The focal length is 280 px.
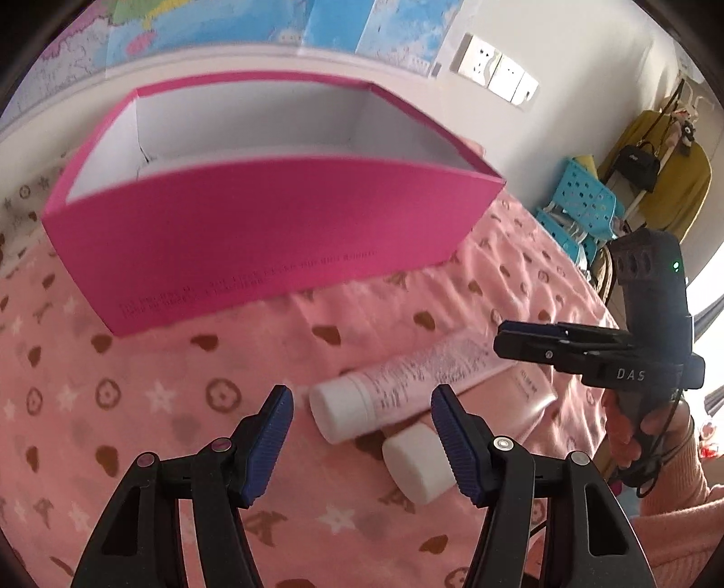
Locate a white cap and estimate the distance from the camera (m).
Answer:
(419, 466), 0.119 m

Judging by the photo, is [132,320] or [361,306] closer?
[132,320]

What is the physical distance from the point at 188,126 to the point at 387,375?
0.332 metres

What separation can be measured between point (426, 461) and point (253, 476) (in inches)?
3.42

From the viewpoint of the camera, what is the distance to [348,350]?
17.9 cm

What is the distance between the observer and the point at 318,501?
0.121m

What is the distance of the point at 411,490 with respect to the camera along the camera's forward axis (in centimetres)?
12.5

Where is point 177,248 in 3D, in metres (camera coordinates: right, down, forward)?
(-0.089, -0.034, 0.109)

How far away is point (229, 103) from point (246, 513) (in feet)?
1.205

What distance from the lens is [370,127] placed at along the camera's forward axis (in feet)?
0.965

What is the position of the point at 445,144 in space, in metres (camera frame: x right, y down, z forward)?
(0.077, -0.163, 0.216)

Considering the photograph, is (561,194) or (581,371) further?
(561,194)

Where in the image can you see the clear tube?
(430, 367)

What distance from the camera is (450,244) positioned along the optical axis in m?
0.234

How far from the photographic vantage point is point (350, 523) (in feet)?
0.386

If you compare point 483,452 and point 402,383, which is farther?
point 402,383

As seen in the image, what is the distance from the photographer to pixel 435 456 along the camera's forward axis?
0.124 meters

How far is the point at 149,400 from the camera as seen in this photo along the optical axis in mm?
120

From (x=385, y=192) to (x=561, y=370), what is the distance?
15.1cm
